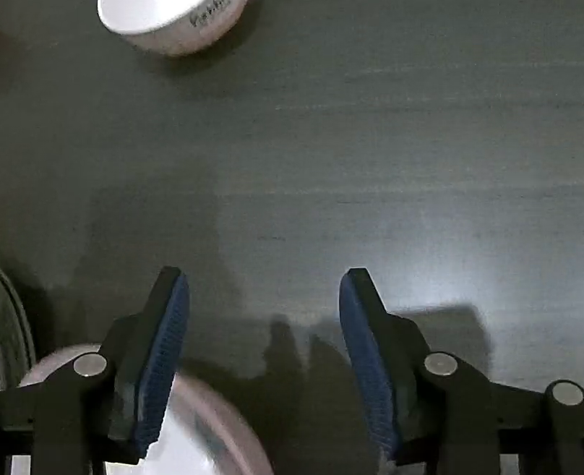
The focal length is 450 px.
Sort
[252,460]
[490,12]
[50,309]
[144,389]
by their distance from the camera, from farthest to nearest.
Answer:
[50,309], [490,12], [252,460], [144,389]

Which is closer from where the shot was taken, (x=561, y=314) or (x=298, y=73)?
(x=561, y=314)

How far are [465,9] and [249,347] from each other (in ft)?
0.809

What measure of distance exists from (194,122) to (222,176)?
0.046m

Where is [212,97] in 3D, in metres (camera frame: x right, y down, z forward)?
(-0.053, -0.092, 0.284)

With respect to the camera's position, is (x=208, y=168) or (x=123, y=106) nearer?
(x=208, y=168)

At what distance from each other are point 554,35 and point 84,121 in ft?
1.136

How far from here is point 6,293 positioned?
0.881 feet

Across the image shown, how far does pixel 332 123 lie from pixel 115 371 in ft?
0.682

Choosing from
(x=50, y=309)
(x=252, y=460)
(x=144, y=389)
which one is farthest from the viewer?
(x=50, y=309)

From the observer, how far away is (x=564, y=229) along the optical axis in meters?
0.206

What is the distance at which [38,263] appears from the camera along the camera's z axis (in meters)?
0.295

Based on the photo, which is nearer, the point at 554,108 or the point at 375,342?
the point at 375,342

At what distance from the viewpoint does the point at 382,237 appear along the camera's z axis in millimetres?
234

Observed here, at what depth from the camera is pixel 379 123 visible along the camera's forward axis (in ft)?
0.814

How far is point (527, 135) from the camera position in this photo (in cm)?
22.2

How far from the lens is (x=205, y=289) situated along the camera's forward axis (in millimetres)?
255

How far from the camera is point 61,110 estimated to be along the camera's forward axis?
326mm

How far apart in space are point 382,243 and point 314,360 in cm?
7.1

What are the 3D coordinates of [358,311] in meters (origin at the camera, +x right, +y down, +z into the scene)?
(0.016, 0.018, 0.106)

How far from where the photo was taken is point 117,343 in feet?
0.292

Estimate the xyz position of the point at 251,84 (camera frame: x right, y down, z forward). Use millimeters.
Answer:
(-26, -99, 278)

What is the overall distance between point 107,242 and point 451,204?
0.216 meters
